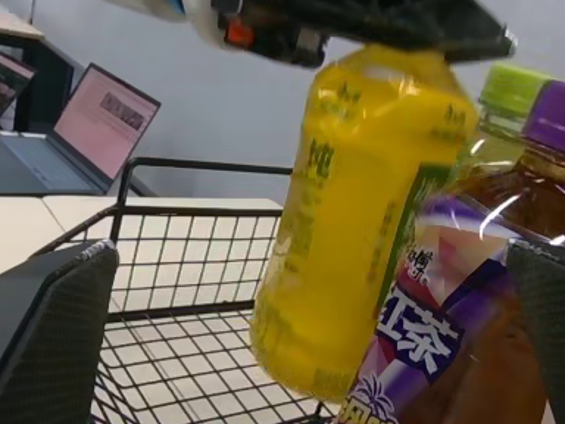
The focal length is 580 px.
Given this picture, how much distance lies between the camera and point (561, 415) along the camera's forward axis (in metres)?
0.09

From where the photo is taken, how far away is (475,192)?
6.08 inches

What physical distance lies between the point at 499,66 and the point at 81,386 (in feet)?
0.60

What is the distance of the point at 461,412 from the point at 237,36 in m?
0.17

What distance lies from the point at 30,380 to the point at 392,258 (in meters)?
0.15

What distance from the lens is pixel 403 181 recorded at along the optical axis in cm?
19.3

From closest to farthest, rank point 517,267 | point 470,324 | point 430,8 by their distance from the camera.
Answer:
1. point 517,267
2. point 470,324
3. point 430,8

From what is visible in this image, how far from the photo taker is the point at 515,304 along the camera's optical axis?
133 millimetres

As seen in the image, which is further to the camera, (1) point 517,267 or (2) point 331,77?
(2) point 331,77

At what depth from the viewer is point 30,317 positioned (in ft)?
0.23

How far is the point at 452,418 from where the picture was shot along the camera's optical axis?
14.5 centimetres

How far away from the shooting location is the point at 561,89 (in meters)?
0.14

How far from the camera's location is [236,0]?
214 millimetres

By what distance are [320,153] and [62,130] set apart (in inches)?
46.33

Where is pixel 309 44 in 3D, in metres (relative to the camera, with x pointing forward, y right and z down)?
(0.234, 0.011, -0.068)

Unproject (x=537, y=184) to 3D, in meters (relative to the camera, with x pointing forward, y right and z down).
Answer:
(0.150, 0.066, -0.007)

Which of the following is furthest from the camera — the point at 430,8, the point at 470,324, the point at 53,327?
the point at 430,8

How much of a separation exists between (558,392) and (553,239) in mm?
64

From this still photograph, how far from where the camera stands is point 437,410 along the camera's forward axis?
148 millimetres

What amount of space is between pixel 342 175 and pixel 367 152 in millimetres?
12

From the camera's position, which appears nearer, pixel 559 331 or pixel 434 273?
pixel 559 331

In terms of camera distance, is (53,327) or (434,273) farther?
(434,273)

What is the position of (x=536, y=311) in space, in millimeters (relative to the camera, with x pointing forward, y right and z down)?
(96, 42, 16)
